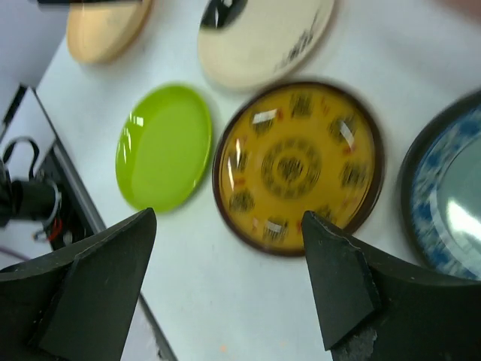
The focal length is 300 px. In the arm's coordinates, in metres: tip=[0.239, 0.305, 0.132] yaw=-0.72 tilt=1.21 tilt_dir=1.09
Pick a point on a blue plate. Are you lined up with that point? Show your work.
Blue plate: at (440, 192)
Where the gripper would land, going straight down: (305, 235)
Gap right in the image ~ 0.096 m
Gap up in the image ~ 0.023 m
Image right, in the arm's axes = (cos(yaw), sin(yaw)) = (cos(-0.72), sin(-0.72)) = (0.752, -0.659)
Image up, in the arm's axes = (-sin(yaw), cos(yaw)) = (0.659, 0.752)
Move = gap right * image right + gap up * image up = 0.096 * (0.752, -0.659) + 0.023 * (0.659, 0.752) = (0.087, -0.046) m
New position = tip + move = (0.239, 0.305) + (0.087, -0.046) = (0.326, 0.259) m
Length of the move = sqrt(0.087**2 + (-0.046)**2) = 0.098 m
Lined up (within 0.02 m)? 0.098 >= 0.02, so no
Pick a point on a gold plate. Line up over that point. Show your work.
Gold plate: at (301, 150)
Where the gripper would land, going straight down: (305, 235)
Gap right in the image ~ 0.003 m
Gap up in the image ~ 0.071 m
Image right, in the arm's axes = (cos(yaw), sin(yaw)) = (cos(-0.72), sin(-0.72)) = (0.752, -0.659)
Image up, in the arm's axes = (-sin(yaw), cos(yaw)) = (0.659, 0.752)
Move = gap right * image right + gap up * image up = 0.003 * (0.752, -0.659) + 0.071 * (0.659, 0.752) = (0.049, 0.051) m
New position = tip + move = (0.239, 0.305) + (0.049, 0.051) = (0.288, 0.356) m
Length of the move = sqrt(0.049**2 + 0.051**2) = 0.071 m
Lined up already (within 0.02 m)? 0.071 >= 0.02, so no
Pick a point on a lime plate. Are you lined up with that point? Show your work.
Lime plate: at (166, 135)
Where the gripper would land, going straight down: (305, 235)
Gap right in the image ~ -0.161 m
Gap up in the image ~ 0.122 m
Image right, in the arm's axes = (cos(yaw), sin(yaw)) = (cos(-0.72), sin(-0.72)) = (0.752, -0.659)
Image up, in the arm's axes = (-sin(yaw), cos(yaw)) = (0.659, 0.752)
Move = gap right * image right + gap up * image up = -0.161 * (0.752, -0.659) + 0.122 * (0.659, 0.752) = (-0.041, 0.198) m
New position = tip + move = (0.239, 0.305) + (-0.041, 0.198) = (0.198, 0.503) m
Length of the move = sqrt((-0.041)**2 + 0.198**2) = 0.202 m
Lined up (within 0.02 m)? 0.202 >= 0.02, so no
